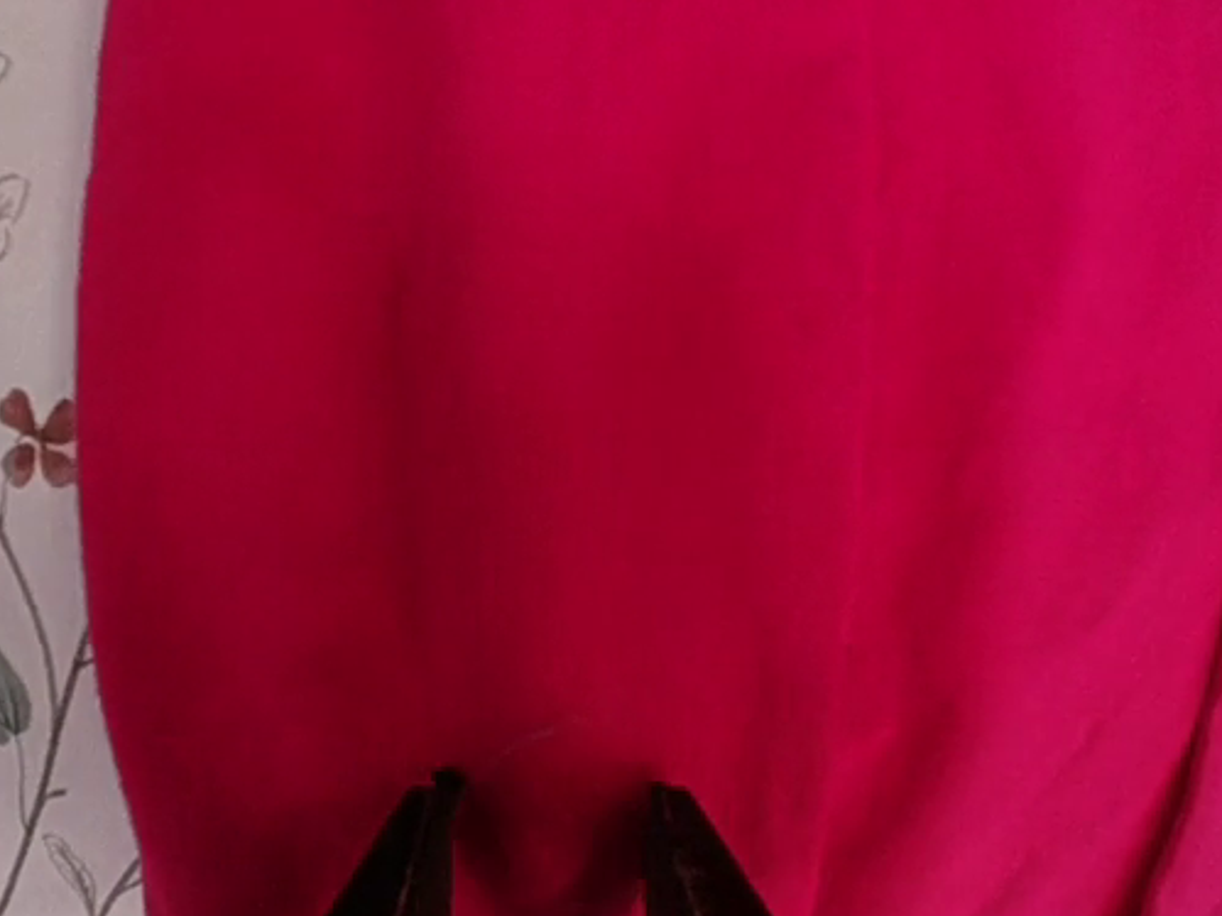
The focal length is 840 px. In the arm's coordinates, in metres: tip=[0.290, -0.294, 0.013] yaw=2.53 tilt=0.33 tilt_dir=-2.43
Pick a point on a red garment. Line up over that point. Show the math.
Red garment: at (708, 304)
Going straight down, the gripper lands at: (548, 816)
Error right in the image ~ 0.019 m
Error up in the image ~ 0.062 m
Image right, in the arm's axes = (cos(yaw), sin(yaw)) = (cos(2.53), sin(2.53)) = (-0.819, 0.574)
Image up, in the arm's axes = (-sin(yaw), cos(yaw)) = (-0.574, -0.819)
Move = error right * image right + error up * image up = 0.019 * (-0.819, 0.574) + 0.062 * (-0.574, -0.819) = (-0.051, -0.040) m
Target = tip + move = (0.290, -0.294) + (-0.051, -0.040) = (0.239, -0.334) m
Distance to move = sqrt((-0.051)**2 + (-0.040)**2) = 0.065 m
Lined up already (within 0.02 m)? 0.065 >= 0.02, so no
